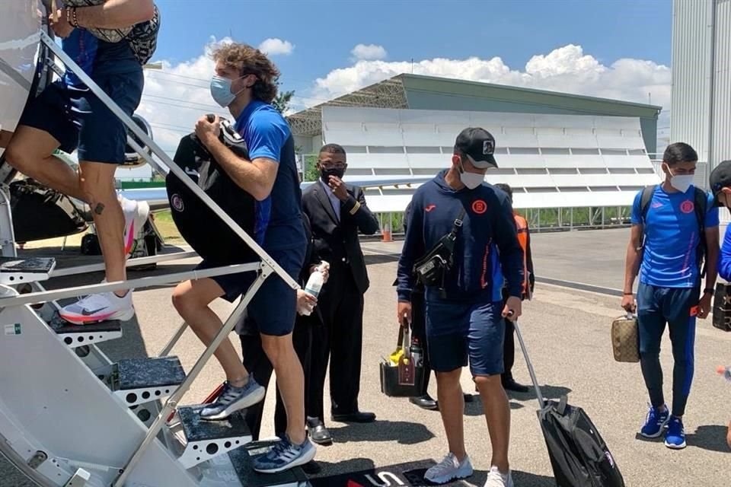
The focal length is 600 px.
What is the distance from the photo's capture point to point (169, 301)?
34.2 ft

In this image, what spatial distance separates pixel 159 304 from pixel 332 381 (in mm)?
6097

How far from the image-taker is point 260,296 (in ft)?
9.66

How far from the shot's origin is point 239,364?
127 inches

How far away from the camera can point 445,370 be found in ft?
11.8

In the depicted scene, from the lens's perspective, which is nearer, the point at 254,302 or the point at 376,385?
the point at 254,302

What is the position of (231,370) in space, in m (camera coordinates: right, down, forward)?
(-0.72, 0.68, 3.18)

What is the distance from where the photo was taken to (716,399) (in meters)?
5.17

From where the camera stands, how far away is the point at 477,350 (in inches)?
134

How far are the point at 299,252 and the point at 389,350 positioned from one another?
4.24 meters

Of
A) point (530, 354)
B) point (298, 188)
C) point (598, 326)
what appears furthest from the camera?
point (598, 326)

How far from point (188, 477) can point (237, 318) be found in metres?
0.75

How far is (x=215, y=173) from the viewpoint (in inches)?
111

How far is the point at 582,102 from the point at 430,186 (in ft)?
158

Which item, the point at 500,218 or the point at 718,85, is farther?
the point at 718,85

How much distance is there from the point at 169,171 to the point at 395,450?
8.40ft

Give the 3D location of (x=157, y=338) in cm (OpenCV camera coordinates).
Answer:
(-266, 122, 760)

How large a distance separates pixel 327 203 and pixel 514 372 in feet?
9.40

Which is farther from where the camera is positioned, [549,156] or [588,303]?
[549,156]

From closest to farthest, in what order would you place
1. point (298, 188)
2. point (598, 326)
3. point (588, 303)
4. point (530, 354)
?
point (298, 188), point (530, 354), point (598, 326), point (588, 303)

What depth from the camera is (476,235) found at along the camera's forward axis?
3547 mm

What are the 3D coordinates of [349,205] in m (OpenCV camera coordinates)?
(-0.12, -0.30, 4.67)

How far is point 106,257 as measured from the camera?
2770 millimetres
